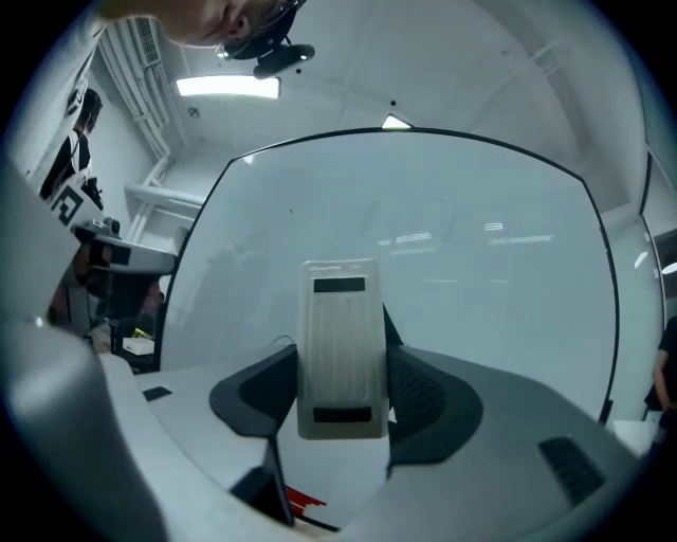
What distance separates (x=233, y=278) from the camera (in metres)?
0.29

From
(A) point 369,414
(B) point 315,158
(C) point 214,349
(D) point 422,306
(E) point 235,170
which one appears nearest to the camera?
(A) point 369,414

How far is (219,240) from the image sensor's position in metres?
0.34

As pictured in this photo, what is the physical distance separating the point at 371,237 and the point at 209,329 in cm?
37.9

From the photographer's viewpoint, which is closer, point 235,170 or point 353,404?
point 353,404

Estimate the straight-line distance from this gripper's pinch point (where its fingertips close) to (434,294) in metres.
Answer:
0.16

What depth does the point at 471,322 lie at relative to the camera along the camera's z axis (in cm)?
17.0

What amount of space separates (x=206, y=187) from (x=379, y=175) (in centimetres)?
268.8

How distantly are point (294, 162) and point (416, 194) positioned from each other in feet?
0.99

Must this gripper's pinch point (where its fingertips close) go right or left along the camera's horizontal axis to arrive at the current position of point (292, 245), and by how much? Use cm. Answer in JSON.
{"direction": "left", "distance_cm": 8.0}

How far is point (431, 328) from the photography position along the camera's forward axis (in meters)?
0.18

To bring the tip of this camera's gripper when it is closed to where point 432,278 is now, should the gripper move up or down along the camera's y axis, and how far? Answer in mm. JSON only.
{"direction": "up", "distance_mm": 42}

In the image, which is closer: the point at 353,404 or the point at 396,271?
the point at 353,404

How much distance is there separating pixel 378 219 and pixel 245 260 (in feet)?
0.86

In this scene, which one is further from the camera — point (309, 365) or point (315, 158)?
point (315, 158)

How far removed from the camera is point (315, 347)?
8.6cm

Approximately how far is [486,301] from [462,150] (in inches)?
12.06

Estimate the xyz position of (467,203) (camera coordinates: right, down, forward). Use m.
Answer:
(0.206, -0.110, 0.213)

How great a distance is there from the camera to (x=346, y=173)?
29.2 cm

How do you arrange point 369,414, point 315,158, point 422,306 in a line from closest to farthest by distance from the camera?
1. point 369,414
2. point 422,306
3. point 315,158

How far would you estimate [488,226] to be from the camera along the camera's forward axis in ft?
0.64

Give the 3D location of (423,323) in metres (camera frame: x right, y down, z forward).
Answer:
(0.105, 0.068, 0.187)

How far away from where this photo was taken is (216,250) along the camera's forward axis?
1.102 ft

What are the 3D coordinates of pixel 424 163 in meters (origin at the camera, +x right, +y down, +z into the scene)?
(0.159, -0.205, 0.253)

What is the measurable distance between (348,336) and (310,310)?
0.03 metres

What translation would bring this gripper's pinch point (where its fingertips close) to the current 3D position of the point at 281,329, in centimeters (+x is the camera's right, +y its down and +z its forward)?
(-8.7, 4.0, 12.8)

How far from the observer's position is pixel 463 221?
0.21 metres
